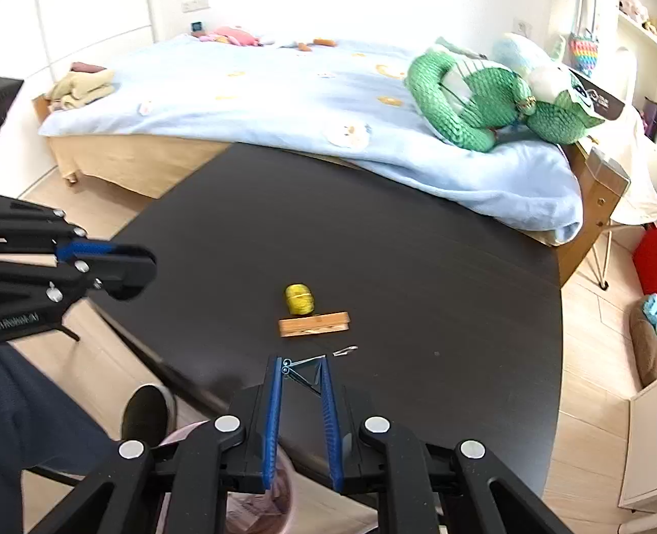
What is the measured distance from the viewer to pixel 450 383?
10.07 inches

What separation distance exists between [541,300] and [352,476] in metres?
0.372

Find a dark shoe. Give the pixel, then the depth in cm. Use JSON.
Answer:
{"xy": [145, 410], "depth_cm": 50.2}

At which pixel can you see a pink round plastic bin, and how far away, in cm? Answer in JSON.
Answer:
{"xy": [256, 521], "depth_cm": 39.6}

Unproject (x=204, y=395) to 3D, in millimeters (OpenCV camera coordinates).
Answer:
(-109, 114, 244)

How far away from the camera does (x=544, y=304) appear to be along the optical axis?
1.059 ft

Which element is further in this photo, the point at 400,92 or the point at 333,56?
the point at 333,56

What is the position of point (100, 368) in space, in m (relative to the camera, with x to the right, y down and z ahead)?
(-0.570, 0.249, 0.605)

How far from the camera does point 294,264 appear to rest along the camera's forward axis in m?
0.343

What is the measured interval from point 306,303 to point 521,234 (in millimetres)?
348

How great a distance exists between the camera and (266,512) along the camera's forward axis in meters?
0.414

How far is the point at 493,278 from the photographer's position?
0.347m

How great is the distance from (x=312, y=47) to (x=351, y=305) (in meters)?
1.425

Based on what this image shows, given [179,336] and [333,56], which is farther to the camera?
[333,56]

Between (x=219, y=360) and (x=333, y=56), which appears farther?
(x=333, y=56)

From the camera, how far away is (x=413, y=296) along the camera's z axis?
322 millimetres

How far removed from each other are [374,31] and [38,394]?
172.5 cm

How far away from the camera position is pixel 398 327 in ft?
0.967

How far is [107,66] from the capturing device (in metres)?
0.922
